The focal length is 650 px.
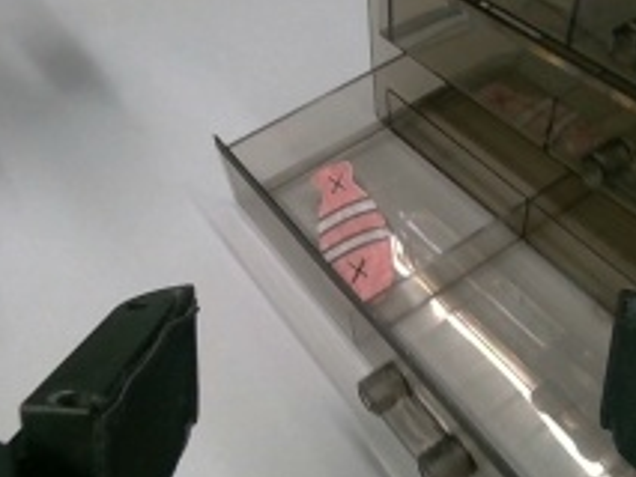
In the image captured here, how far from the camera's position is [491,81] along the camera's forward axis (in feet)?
0.625

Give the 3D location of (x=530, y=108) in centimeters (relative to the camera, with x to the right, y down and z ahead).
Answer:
(5.9, -3.6, 18.1)

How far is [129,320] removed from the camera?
0.084m

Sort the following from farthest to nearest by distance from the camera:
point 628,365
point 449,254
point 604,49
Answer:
point 449,254, point 604,49, point 628,365

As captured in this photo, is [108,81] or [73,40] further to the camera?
[73,40]

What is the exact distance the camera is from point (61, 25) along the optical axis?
34.6cm

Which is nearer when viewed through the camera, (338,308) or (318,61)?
(338,308)

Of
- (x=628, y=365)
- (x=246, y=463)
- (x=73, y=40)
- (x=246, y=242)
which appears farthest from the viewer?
(x=73, y=40)

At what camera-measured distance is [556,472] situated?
0.524 ft

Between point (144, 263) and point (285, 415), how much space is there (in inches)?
3.13

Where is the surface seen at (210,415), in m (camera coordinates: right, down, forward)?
(-0.031, 0.051, 0.185)

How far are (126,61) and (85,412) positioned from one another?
0.280 metres

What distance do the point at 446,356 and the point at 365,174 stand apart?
81 millimetres

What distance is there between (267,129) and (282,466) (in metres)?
0.108

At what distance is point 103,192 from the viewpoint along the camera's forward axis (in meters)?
0.255

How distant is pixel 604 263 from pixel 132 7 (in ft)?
0.898

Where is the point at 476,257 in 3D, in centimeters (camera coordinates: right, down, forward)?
(5.1, 0.6, 20.8)

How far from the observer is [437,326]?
0.194 m

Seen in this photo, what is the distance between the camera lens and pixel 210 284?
217 millimetres

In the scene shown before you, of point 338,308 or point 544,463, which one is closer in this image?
point 544,463

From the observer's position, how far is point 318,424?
17.9 centimetres

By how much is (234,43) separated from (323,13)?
4.6 centimetres

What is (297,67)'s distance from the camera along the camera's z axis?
294 millimetres
